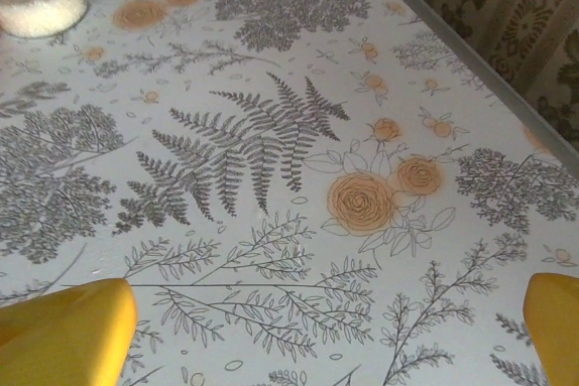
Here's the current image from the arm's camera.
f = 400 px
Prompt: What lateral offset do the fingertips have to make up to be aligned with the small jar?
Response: Left 0.203 m.

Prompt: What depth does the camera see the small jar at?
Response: 0.281 m.

